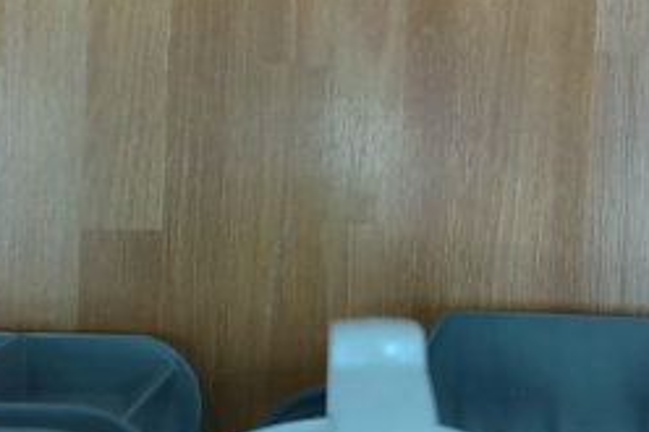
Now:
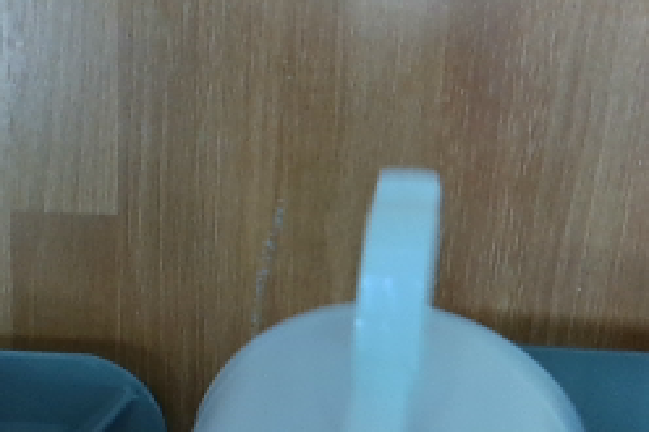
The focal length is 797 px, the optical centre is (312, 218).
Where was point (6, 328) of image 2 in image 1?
[72, 324]
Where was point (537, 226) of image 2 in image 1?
[478, 230]
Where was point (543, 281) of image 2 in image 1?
[485, 272]
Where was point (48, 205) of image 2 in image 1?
[110, 224]
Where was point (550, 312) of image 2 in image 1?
[492, 298]
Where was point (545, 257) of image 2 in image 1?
[486, 254]
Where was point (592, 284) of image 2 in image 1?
[522, 273]
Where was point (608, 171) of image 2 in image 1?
[526, 188]
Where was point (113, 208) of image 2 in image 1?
[159, 225]
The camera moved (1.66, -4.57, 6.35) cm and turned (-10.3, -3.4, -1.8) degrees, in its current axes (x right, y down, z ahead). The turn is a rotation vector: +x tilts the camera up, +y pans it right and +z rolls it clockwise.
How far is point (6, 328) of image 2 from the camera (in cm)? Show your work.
Match in image 1: (72, 324)
Lens distortion: small
Without the rotation = (72, 324) rotated by (10.3, 3.4, 1.8) degrees = (123, 173)
Parallax in y = 173 - 328 = -155 px
Pixels from centre = 173 - 218 = -45 px
Depth = (focal length * move down - pixels from centre * move ahead) / parallax = (797 * (-4.57) - (-45) * 6.35) / (-155) = (-3642.29 - (-285.75)) / (-155) = -3356.54 / (-155) = 21.7 cm
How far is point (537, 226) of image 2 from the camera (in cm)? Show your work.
Match in image 1: (478, 230)
Lens distortion: small
Without the rotation = (478, 230) rotated by (10.3, 3.4, 1.8) degrees = (532, 91)
Parallax in y = 91 - 226 = -135 px
Pixels from centre = 91 - 218 = -127 px
Depth = (focal length * move down - pixels from centre * move ahead) / parallax = (797 * (-4.57) - (-127) * 6.35) / (-135) = (-3642.29 - (-806.45)) / (-135) = -2835.84 / (-135) = 21.0 cm
